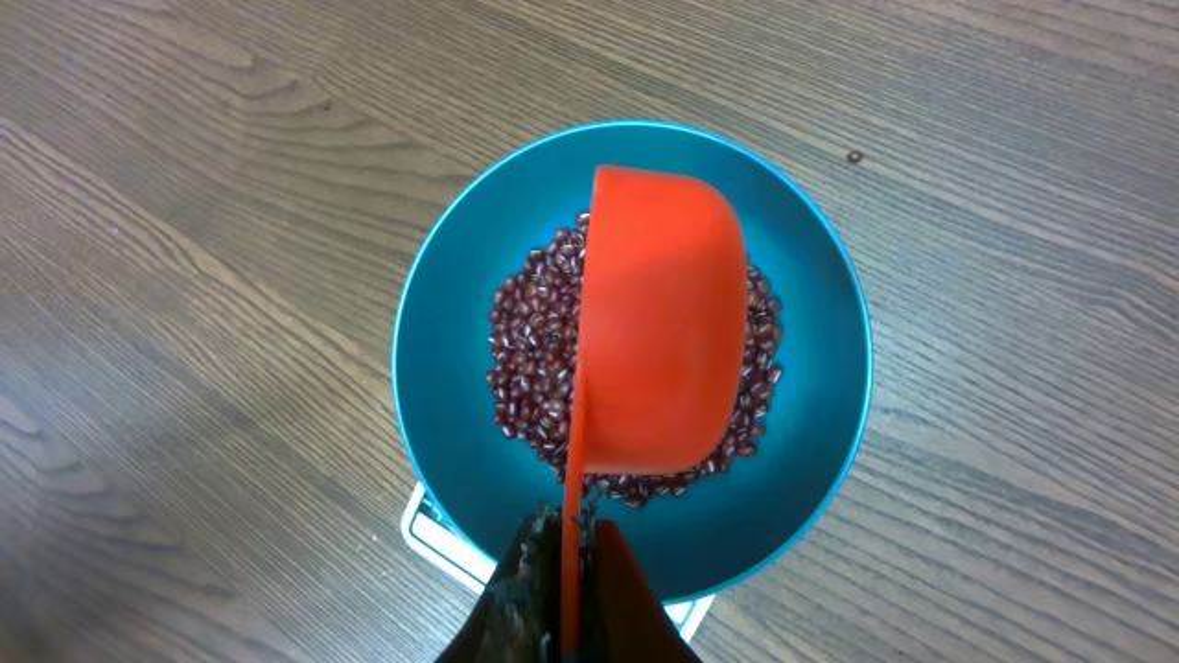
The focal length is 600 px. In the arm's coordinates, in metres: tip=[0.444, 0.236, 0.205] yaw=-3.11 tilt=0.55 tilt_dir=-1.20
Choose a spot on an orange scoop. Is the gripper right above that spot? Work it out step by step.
Orange scoop: pixel (660, 325)
Spot straight below the gripper: (672, 435)
Offset right in the picture ≈ 0.012 m (as if seen from straight overhead; perspective puts the point's pixel left of the landing spot)
Offset up in the picture ≈ 0.036 m
Picture right, in the arm's axes = (cos(yaw), sin(yaw)) = (cos(-3.11), sin(-3.11)) = (-1.000, -0.032)
Picture up, in the arm's axes = (-sin(yaw), cos(yaw)) = (0.032, -1.000)
Move = offset right × picture right + offset up × picture up = 0.012 × (-1.000, -0.032) + 0.036 × (0.032, -1.000) = (-0.011, -0.036) m
Target = tip + move = (0.444, 0.236) + (-0.011, -0.036) = (0.433, 0.200) m
Length of the move = √((-0.011)² + (-0.036)²) = 0.038 m
Lined up (within 0.02 m)? 0.038 ≥ 0.02, so no
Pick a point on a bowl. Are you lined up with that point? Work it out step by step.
Bowl: pixel (710, 535)
Spot straight below the gripper: (672, 435)
Offset right in the picture ≈ 0.018 m
Offset up in the picture ≈ -0.031 m
Picture right, in the arm's axes = (cos(yaw), sin(yaw)) = (cos(-3.11), sin(-3.11)) = (-1.000, -0.032)
Picture up, in the arm's axes = (-sin(yaw), cos(yaw)) = (0.032, -1.000)
Move = offset right × picture right + offset up × picture up = 0.018 × (-1.000, -0.032) + (-0.031) × (0.032, -1.000) = (-0.019, 0.030) m
Target = tip + move = (0.444, 0.236) + (-0.019, 0.030) = (0.425, 0.266) m
Length of the move = √((-0.019)² + 0.030²) = 0.036 m
Lined up (within 0.02 m)? 0.036 ≥ 0.02, so no
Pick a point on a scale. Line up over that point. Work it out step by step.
Scale: pixel (428, 533)
Spot straight below the gripper: (672, 435)
Offset right in the picture ≈ -0.124 m
Offset up in the picture ≈ -0.051 m
Picture right, in the arm's axes = (cos(yaw), sin(yaw)) = (cos(-3.11), sin(-3.11)) = (-1.000, -0.032)
Picture up, in the arm's axes = (-sin(yaw), cos(yaw)) = (0.032, -1.000)
Move = offset right × picture right + offset up × picture up = -0.124 × (-1.000, -0.032) + (-0.051) × (0.032, -1.000) = (0.122, 0.055) m
Target = tip + move = (0.444, 0.236) + (0.122, 0.055) = (0.566, 0.291) m
Length of the move = √(0.122² + 0.055²) = 0.134 m
Already lined up (within 0.02 m)? 0.134 ≥ 0.02, so no
